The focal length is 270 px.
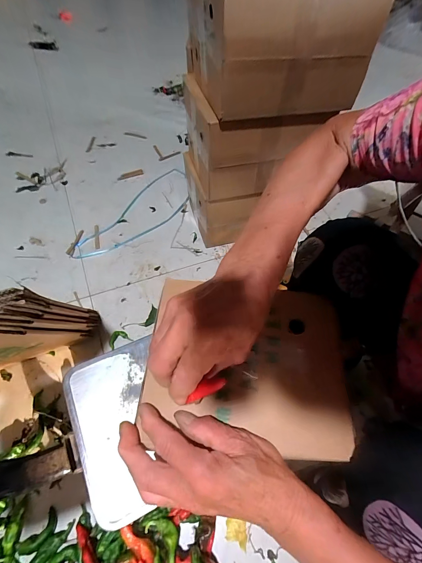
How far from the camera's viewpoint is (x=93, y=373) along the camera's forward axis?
567 millimetres

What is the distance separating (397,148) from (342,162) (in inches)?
2.05

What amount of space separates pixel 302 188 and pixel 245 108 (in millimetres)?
374

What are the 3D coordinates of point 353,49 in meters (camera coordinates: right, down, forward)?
(0.277, -0.440, 0.542)

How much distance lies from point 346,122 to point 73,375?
62.0 centimetres

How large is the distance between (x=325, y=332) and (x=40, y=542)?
2.045ft

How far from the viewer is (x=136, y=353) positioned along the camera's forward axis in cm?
59.1

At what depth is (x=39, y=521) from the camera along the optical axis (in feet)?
1.660

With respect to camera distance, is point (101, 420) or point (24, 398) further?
point (24, 398)

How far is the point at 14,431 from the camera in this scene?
1.950 feet

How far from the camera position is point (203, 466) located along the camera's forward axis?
20.0 cm

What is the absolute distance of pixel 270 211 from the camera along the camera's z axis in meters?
0.270

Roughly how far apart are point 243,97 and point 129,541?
2.684 feet

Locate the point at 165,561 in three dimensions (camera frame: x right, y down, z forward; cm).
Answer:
(-7.9, 50.1, 44.9)

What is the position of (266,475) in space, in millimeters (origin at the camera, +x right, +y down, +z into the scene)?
(46, 158, 203)

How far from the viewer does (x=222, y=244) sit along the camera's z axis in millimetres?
904

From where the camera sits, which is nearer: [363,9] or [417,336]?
[417,336]

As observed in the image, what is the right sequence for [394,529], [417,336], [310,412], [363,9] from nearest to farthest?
[394,529] → [310,412] → [417,336] → [363,9]

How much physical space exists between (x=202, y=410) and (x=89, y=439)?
0.366 m

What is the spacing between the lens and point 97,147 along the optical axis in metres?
1.211

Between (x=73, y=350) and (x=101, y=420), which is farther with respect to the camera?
(x=73, y=350)

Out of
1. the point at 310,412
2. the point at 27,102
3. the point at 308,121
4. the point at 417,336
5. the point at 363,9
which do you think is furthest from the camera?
the point at 27,102

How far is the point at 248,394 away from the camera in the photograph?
0.857 ft
